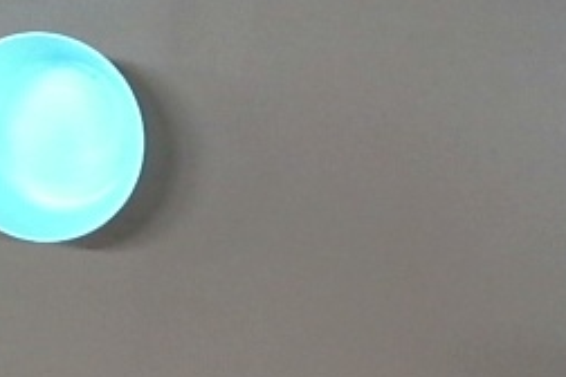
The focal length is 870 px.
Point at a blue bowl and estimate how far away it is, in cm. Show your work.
Position in the image: (43, 133)
Edge pixels: (41, 32), (41, 243)
Size in the image = 243 − 32 = 211 px
Physical size ≈ 12.2 cm
Depth = focal length × physical size / size in the image = 870 × 12.2 / 211 = 50.3 cm
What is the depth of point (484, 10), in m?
0.51
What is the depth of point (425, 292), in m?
0.55
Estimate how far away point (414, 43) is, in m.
0.52
